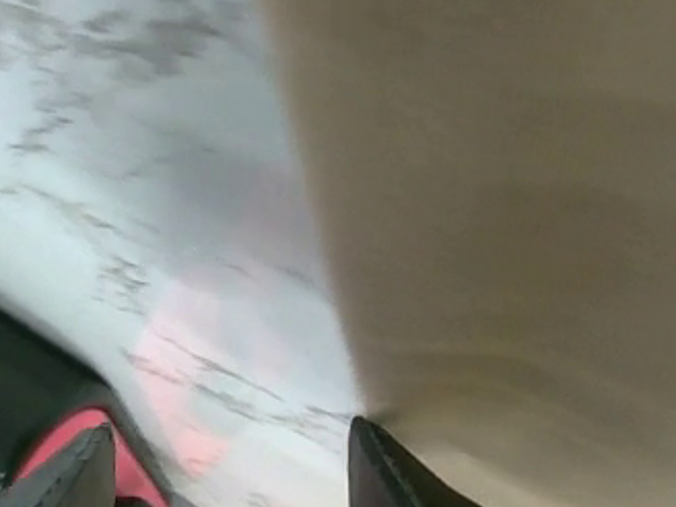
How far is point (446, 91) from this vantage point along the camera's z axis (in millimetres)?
80

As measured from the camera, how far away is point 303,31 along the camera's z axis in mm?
84

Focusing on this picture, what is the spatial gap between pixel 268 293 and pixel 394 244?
4.0 centimetres

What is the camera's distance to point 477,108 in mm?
79

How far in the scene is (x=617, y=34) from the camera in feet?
0.215

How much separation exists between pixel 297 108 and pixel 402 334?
44 mm

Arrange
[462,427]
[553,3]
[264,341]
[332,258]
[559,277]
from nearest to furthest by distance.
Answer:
[553,3] < [559,277] < [332,258] < [462,427] < [264,341]

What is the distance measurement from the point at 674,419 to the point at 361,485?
0.173 ft

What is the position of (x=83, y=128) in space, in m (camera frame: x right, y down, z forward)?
(-0.042, -0.020, 0.130)

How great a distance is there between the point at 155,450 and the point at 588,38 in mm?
307

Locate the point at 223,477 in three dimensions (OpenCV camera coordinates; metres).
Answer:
(-0.044, 0.085, 0.300)

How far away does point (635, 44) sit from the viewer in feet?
0.214

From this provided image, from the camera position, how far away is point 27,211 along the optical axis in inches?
7.10

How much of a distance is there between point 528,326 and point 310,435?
10.0 centimetres

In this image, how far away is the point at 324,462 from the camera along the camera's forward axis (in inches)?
8.02

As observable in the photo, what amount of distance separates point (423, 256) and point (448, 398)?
0.038 meters

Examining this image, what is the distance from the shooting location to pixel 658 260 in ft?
0.269

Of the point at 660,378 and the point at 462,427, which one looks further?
the point at 462,427

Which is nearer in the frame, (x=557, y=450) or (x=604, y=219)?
(x=604, y=219)

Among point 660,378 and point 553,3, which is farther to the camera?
point 660,378

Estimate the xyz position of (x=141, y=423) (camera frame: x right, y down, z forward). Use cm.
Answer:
(-7.8, 6.7, 30.9)

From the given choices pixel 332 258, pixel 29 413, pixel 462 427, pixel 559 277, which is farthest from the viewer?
pixel 29 413

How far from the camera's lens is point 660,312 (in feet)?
0.288
